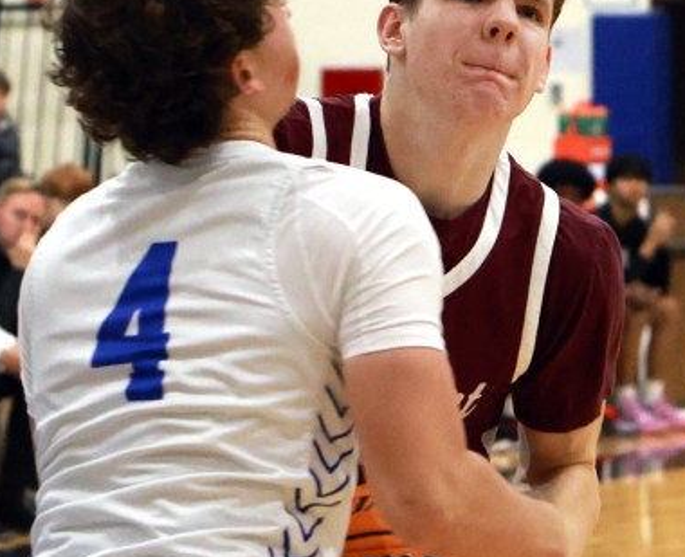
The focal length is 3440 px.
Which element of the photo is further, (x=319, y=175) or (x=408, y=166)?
(x=408, y=166)

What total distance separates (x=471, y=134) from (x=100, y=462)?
122 centimetres

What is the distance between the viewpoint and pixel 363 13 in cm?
2084

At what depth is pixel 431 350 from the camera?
2928 millimetres

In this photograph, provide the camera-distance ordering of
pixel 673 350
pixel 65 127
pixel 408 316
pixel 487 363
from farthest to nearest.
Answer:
1. pixel 65 127
2. pixel 673 350
3. pixel 487 363
4. pixel 408 316

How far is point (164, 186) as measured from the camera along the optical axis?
10.3 ft

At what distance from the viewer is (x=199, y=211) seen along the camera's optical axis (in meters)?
3.08

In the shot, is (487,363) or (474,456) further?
(487,363)

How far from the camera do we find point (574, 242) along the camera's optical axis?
419cm

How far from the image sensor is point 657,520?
12.5 metres

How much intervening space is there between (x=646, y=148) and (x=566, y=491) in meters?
15.7

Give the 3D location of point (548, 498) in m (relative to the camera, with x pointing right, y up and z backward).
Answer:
(0.24, -0.25, -3.95)

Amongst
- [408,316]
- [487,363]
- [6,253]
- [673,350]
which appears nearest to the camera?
[408,316]

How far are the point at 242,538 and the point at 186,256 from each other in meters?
0.27

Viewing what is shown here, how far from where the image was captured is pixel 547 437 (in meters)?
4.17

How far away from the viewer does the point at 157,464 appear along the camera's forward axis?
9.79 feet

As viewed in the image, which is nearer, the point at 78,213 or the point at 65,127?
the point at 78,213

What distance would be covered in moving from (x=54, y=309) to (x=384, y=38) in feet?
4.16

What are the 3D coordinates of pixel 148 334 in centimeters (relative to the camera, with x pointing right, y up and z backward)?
(-17, -5, -304)

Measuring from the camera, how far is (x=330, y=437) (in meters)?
3.06

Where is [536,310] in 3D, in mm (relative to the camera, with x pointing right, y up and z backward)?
(235, -39, -4164)

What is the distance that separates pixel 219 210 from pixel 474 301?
1.11 m

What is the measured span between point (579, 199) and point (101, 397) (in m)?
13.2
